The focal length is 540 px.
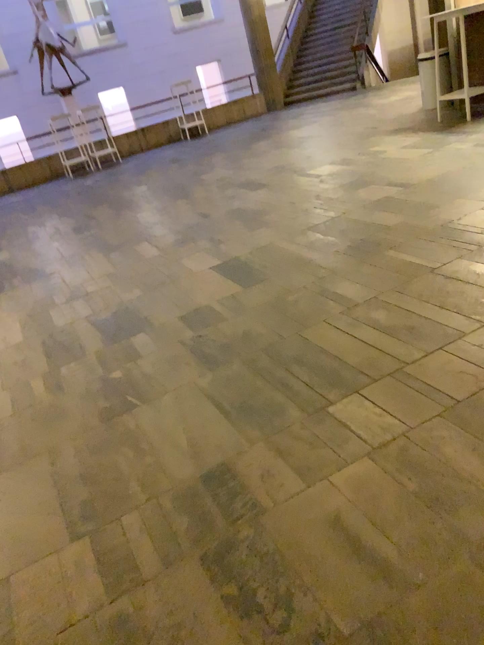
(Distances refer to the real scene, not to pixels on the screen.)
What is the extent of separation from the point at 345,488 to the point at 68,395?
57.8 inches

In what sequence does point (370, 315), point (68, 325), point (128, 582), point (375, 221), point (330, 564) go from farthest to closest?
point (375, 221) → point (68, 325) → point (370, 315) → point (128, 582) → point (330, 564)

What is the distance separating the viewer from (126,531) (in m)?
1.66

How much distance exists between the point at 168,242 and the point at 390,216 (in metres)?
1.80

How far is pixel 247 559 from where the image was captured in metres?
1.46

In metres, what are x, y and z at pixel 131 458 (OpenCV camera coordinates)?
(-0.41, 0.53, 1.98)

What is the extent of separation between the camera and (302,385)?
2145 mm

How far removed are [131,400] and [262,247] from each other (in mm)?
1780

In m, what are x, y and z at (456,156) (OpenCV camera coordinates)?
(1.92, -1.42, 4.76)

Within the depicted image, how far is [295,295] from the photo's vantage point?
9.65ft

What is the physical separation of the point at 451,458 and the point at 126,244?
3.66m

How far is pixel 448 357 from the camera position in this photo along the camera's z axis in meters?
2.06

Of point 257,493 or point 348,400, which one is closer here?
point 257,493

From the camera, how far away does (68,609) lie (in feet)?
4.79

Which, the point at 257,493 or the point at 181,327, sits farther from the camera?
the point at 181,327

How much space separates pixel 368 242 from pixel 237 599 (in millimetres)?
2467

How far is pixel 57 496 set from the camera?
1889 millimetres

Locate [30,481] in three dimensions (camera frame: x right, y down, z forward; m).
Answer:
(-0.79, 0.62, 2.01)

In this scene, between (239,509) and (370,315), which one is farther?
(370,315)

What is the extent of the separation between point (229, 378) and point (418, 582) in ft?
3.94

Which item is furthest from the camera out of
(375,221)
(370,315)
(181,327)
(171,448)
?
(375,221)

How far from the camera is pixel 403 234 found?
334cm

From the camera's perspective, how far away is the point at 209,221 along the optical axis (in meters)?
4.70
